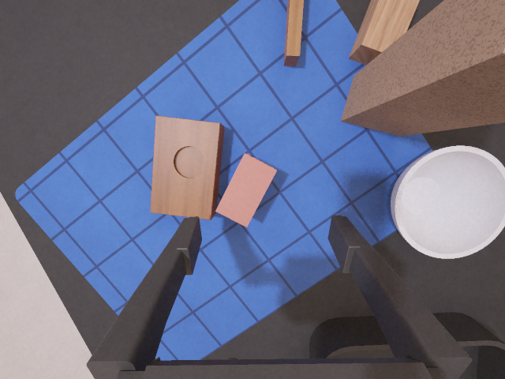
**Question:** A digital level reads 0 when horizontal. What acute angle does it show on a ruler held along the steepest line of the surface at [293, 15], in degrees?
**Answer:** 0°.

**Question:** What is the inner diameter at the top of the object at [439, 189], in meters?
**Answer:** 0.085 meters.

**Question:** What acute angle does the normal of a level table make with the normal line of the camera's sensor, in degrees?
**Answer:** 8°.

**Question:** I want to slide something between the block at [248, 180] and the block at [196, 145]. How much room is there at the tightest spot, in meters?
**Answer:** 0.005 meters.

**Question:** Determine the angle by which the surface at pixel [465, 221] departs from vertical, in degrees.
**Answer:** 33°.

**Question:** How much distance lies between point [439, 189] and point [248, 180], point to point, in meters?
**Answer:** 0.188 meters.

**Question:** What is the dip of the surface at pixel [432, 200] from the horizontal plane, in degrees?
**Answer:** 0°.

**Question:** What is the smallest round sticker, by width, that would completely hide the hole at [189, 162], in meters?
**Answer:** 0.028 meters.

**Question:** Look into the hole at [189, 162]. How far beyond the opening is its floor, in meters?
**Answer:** 0.004 meters.

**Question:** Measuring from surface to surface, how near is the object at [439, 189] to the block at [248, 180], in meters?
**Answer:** 0.099 meters.

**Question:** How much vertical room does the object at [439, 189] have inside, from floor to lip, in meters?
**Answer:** 0.039 meters.

